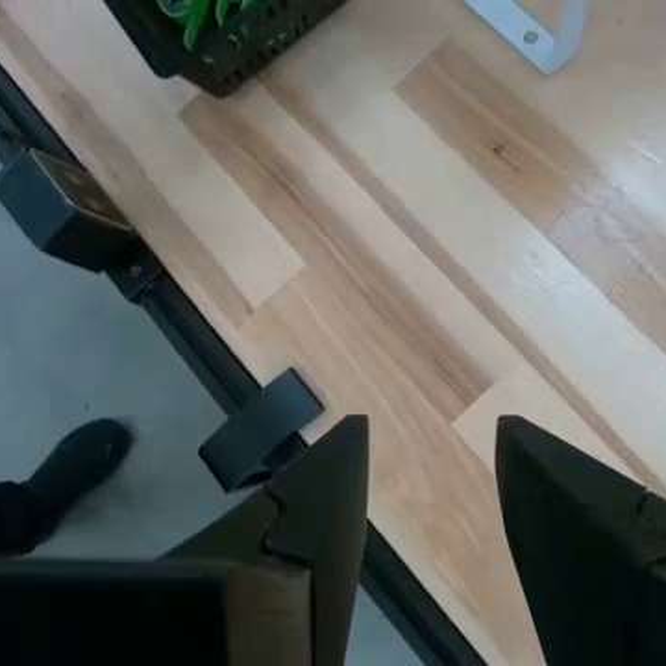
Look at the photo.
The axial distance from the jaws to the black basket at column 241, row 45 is 208 mm.
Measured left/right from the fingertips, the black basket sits 73 mm to the left.
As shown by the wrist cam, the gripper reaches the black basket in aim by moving up.
